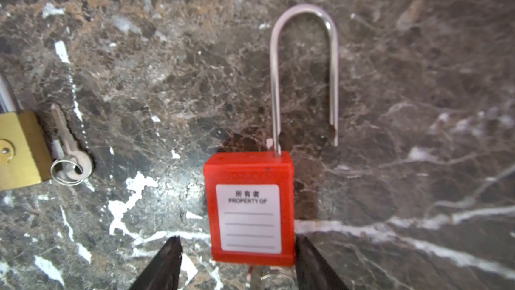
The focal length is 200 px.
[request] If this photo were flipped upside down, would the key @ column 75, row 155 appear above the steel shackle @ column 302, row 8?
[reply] yes
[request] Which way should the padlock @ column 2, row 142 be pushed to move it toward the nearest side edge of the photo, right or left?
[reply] left
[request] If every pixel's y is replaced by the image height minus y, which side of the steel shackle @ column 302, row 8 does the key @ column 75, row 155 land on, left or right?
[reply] left
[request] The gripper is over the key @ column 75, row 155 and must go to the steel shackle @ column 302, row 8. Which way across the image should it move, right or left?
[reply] right
